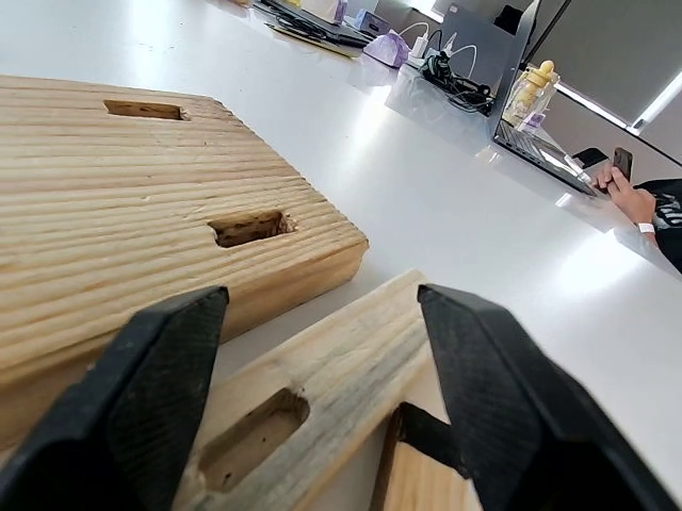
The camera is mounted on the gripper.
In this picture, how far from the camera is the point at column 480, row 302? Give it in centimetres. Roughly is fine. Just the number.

8

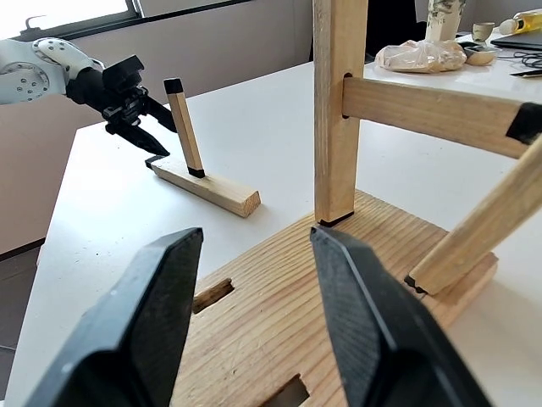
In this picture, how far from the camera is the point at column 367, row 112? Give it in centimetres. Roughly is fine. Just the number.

18

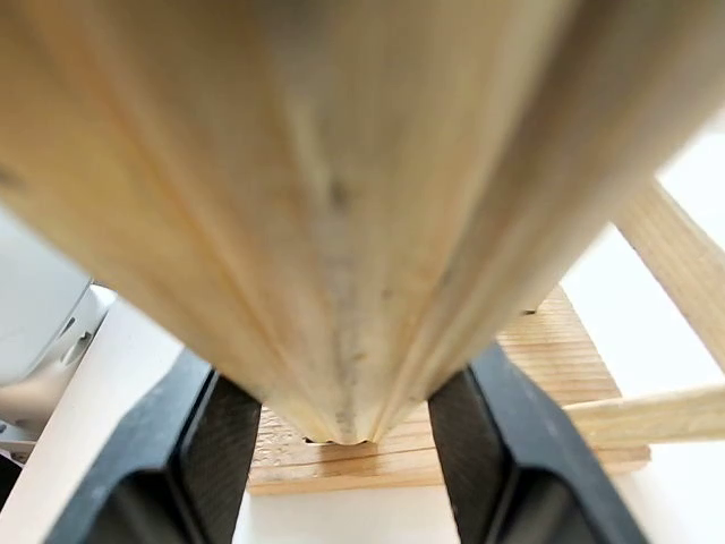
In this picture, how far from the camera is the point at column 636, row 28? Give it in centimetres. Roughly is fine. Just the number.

3

